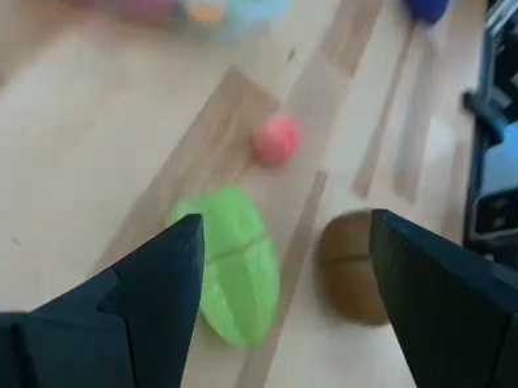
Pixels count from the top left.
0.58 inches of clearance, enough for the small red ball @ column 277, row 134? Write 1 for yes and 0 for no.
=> 0
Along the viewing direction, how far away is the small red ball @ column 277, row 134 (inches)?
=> 10.2 inches
